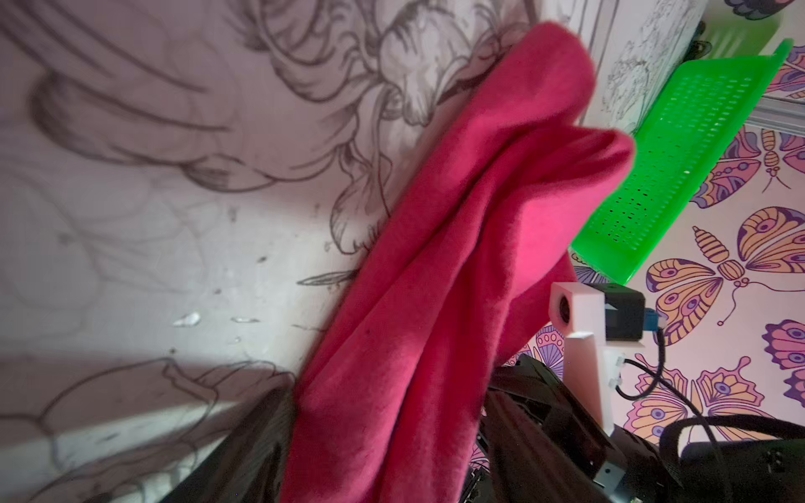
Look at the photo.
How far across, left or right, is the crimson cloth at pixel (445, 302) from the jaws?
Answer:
Right 19 millimeters
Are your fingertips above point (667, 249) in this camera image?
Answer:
No
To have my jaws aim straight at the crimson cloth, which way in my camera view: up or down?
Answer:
Up
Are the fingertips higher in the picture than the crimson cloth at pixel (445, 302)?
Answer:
No
